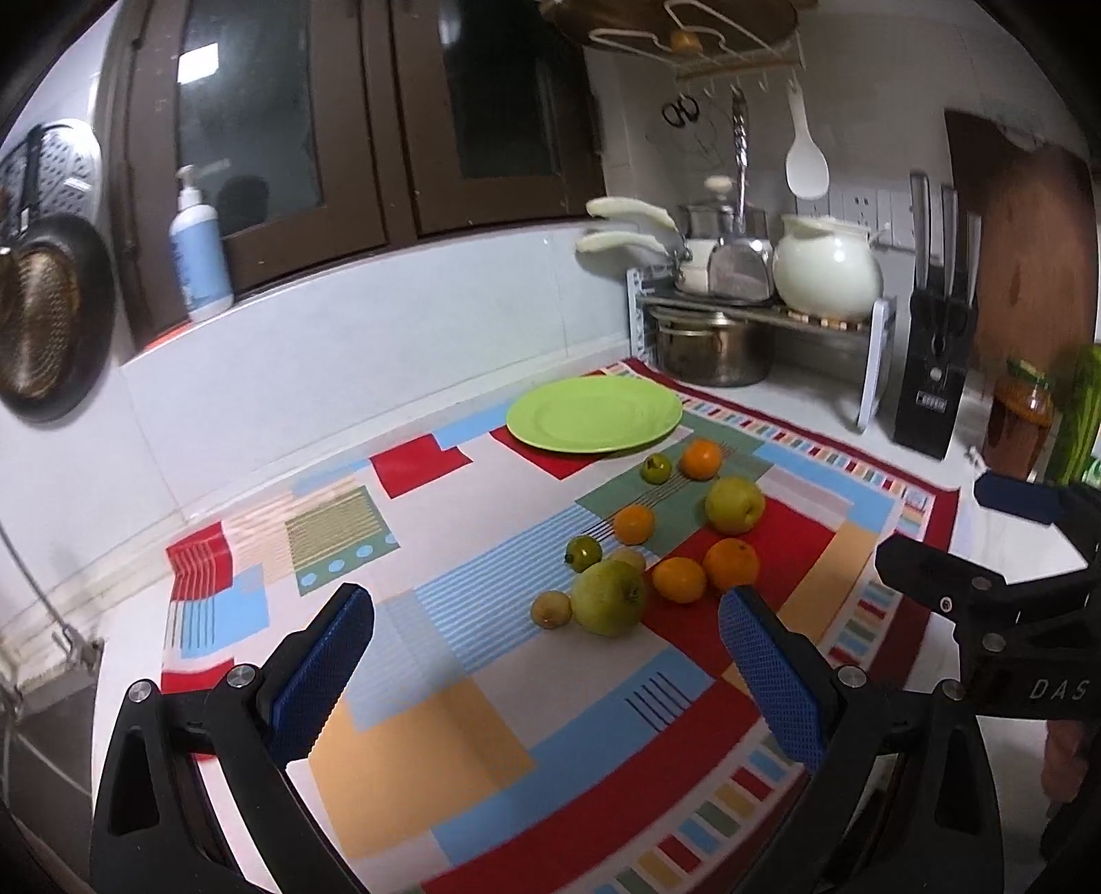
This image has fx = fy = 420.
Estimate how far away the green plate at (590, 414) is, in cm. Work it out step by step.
Real size ≈ 22.0 cm
Opposite edges: (507, 414), (681, 414)
Apparent size = 681 − 507 = 174 px
Depth = focal length × real size / apparent size = 420 × 22.0 / 174 = 53.1 cm
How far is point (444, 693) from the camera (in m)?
0.24
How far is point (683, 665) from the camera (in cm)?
23.6
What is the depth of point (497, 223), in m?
0.56
